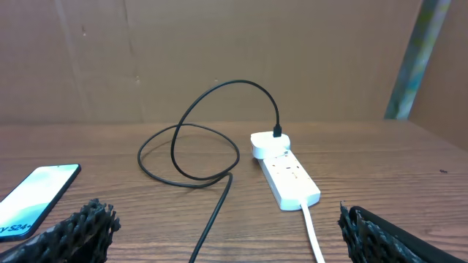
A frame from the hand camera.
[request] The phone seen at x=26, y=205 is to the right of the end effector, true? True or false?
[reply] False
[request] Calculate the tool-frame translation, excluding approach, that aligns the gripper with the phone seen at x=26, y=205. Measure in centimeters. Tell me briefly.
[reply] The gripper should go 29.5 cm left and 16.6 cm down.
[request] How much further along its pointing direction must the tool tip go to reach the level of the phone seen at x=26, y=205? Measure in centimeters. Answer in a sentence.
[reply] Only counting the approach direction, the phone seen at x=26, y=205 is forward of the fingertip plane by 18.7 cm.
